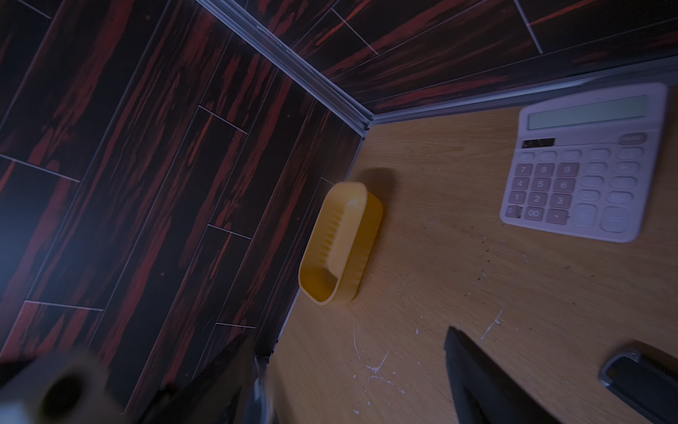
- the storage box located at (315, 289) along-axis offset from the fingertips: 32.7 cm.
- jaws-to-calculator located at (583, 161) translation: 26.2 cm right, then 1.6 cm up, then 19.5 cm forward.
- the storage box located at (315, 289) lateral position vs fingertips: 6.3 cm left.
